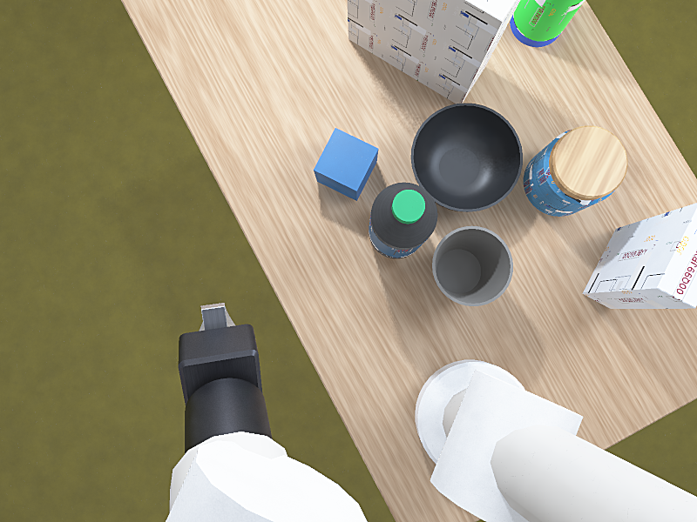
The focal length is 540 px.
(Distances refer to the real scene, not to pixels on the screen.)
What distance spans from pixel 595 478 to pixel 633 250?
0.294 m

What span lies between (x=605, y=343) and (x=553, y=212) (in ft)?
0.550

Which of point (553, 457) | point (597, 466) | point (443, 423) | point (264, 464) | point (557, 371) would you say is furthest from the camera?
point (557, 371)

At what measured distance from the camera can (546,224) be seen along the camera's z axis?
65.4 cm

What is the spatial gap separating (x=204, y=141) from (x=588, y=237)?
487mm

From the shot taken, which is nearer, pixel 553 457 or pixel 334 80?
pixel 553 457

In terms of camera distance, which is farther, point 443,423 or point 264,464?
point 443,423

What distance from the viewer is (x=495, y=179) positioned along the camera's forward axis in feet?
2.120

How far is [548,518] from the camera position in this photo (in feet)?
1.251

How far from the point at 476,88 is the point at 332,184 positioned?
22.1 cm

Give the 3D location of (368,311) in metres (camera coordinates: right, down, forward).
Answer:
(0.024, 0.060, 0.648)

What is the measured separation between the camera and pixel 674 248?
491mm

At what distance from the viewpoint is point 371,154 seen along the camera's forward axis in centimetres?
61.0

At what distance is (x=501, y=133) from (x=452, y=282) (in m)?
0.185

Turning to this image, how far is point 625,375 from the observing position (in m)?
0.636

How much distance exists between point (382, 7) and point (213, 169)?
0.275 m

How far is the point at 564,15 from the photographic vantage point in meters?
0.603

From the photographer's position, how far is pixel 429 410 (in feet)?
1.976

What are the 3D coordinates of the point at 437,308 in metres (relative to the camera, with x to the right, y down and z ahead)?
(0.108, 0.057, 0.647)

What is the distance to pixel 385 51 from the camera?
65.2 centimetres

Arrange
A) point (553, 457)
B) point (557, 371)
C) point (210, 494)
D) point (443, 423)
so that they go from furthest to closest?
point (557, 371), point (443, 423), point (553, 457), point (210, 494)

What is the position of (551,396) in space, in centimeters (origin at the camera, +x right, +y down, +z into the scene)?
(24.1, 16.0, 63.5)

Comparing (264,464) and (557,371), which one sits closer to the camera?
(264,464)
